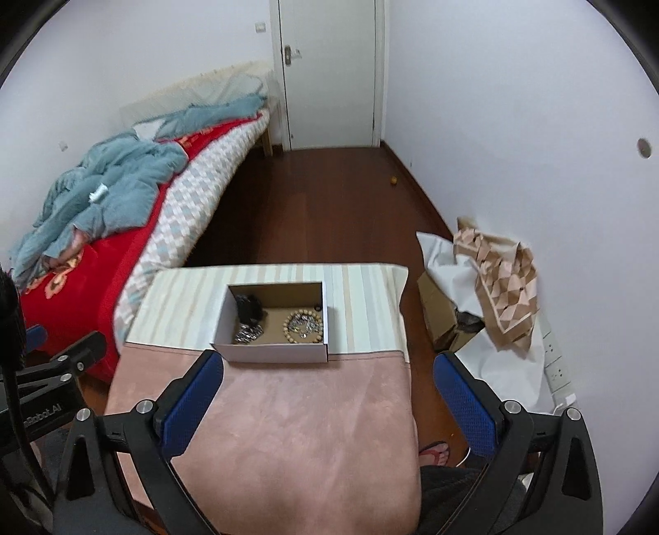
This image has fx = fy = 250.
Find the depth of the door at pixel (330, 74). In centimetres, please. 162 cm.
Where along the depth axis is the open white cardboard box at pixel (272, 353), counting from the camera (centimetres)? 37 cm.
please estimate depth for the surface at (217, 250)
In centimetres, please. 126 cm.
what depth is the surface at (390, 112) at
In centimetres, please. 176 cm.
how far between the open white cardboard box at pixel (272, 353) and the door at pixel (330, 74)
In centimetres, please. 223 cm.
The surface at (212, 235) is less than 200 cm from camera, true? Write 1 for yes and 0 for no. 1
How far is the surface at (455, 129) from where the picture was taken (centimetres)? 94 cm.
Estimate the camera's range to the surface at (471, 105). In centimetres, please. 75 cm.
